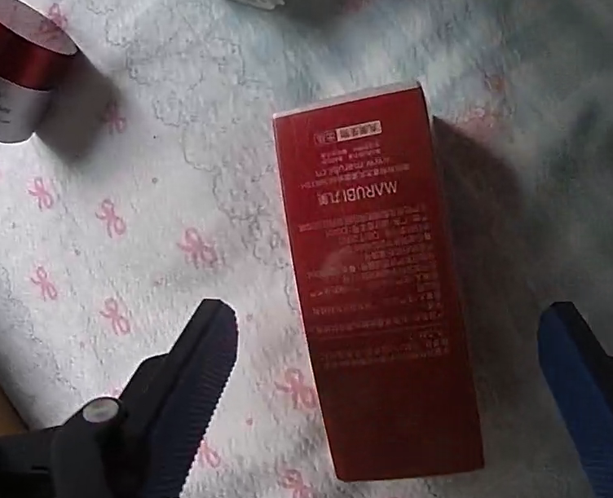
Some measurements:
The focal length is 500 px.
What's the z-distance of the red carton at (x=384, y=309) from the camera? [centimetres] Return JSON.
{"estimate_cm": 12.2}
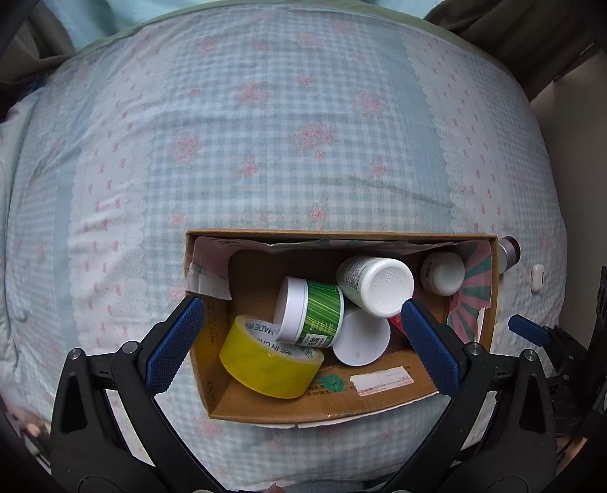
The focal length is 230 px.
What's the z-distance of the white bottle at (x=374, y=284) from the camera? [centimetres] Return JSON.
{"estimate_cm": 16.9}
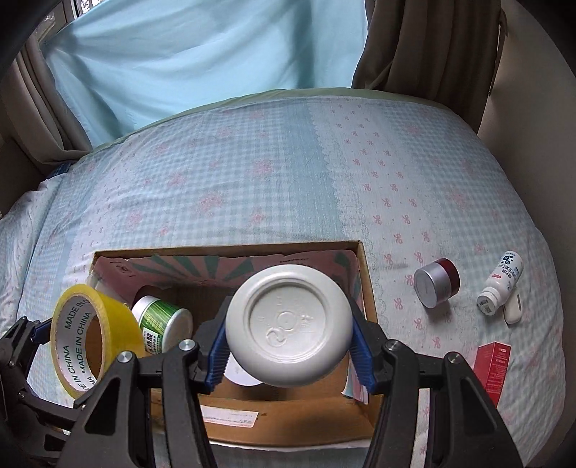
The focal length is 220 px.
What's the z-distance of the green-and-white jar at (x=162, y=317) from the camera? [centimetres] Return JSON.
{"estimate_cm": 19.6}
